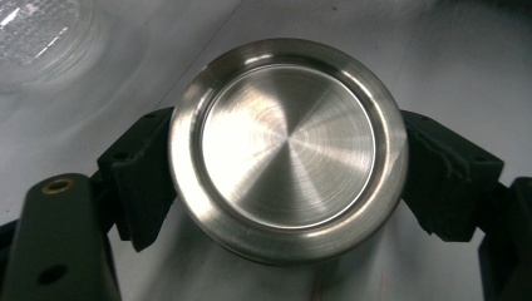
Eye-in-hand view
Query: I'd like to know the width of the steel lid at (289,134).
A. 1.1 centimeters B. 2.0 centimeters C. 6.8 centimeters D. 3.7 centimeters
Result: C
